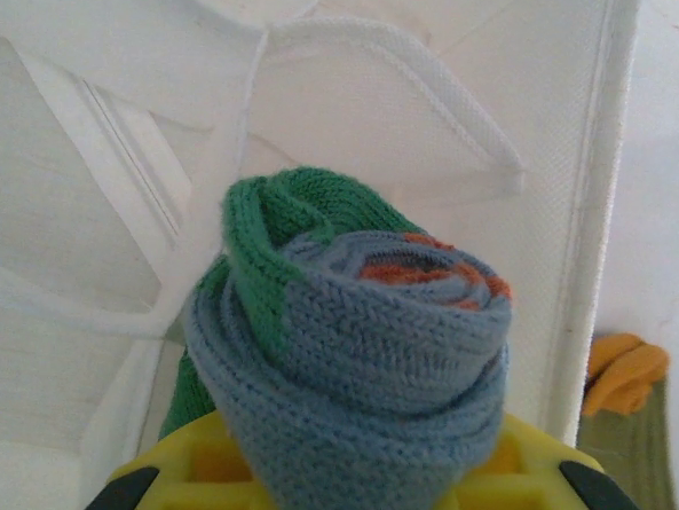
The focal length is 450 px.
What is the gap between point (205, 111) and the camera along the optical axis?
0.547 ft

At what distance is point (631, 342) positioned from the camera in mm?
236

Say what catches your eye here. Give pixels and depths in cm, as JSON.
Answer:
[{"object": "grey-blue sock", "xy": [350, 351], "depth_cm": 5.4}]

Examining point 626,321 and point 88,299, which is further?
point 626,321

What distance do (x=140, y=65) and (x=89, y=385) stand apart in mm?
111

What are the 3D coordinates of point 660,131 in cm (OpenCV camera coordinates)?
(19.8, -7.6, 26.9)

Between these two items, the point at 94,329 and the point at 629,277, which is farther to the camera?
the point at 629,277

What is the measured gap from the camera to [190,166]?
0.543ft

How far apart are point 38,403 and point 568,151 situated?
175 millimetres

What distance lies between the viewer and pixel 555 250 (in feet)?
0.338

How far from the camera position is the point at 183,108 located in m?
0.164

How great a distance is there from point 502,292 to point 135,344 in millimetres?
132

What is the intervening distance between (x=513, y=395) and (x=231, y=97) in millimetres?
139

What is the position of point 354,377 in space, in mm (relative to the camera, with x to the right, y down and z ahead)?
(2, 15, 55)

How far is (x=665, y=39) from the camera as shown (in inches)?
10.72

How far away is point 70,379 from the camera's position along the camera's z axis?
0.494 ft

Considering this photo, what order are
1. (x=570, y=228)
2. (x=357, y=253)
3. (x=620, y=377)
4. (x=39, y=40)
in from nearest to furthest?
1. (x=357, y=253)
2. (x=570, y=228)
3. (x=39, y=40)
4. (x=620, y=377)

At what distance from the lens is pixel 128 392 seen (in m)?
0.156
